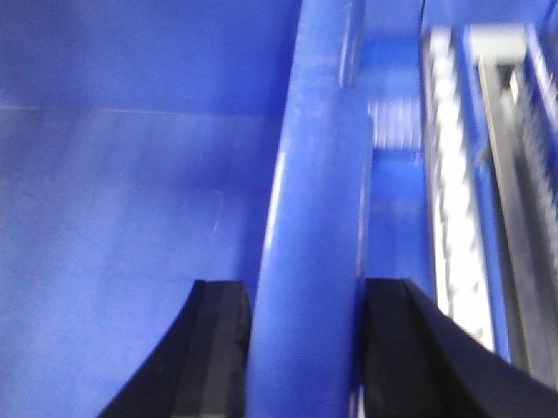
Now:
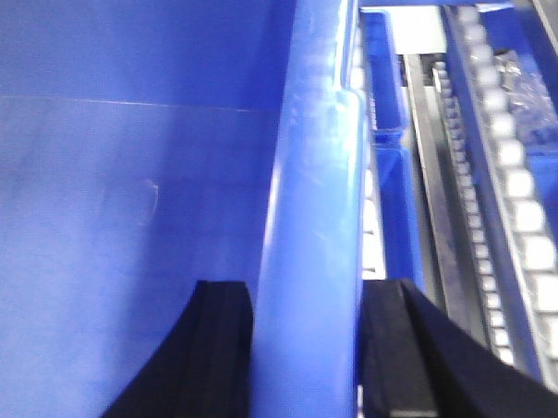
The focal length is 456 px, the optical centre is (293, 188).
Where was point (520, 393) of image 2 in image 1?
on the gripper
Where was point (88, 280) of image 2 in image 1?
hidden
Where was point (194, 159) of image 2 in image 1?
hidden
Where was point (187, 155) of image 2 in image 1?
[261, 232]
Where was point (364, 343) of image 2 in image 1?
on the gripper
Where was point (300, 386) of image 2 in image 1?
moved
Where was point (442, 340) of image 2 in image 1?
on the gripper
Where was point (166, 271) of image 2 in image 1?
hidden
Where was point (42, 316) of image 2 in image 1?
hidden
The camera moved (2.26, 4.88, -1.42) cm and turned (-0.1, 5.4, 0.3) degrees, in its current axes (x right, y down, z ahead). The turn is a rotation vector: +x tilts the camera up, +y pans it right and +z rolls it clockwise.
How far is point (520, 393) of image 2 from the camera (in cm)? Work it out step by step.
Match in image 1: it moves with the camera, so can't triangulate
Depth by eye: about 6.8 cm
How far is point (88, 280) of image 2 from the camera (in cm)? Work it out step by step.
Match in image 1: hidden, so can't triangulate
Depth by eye: about 26.1 cm
